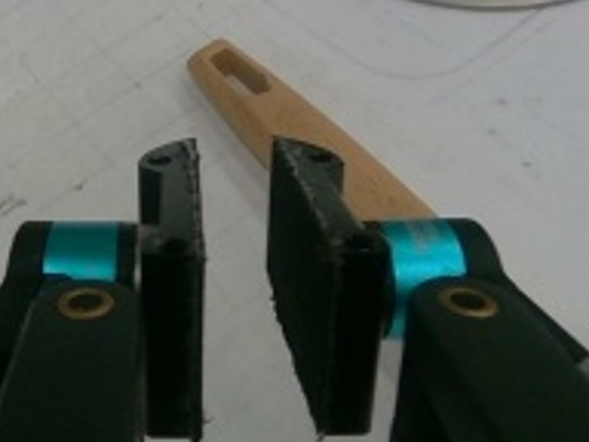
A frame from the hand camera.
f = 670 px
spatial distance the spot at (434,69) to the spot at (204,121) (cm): 7
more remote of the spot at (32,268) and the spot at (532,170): spot at (532,170)
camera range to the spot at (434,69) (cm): 22
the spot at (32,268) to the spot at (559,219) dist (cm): 16
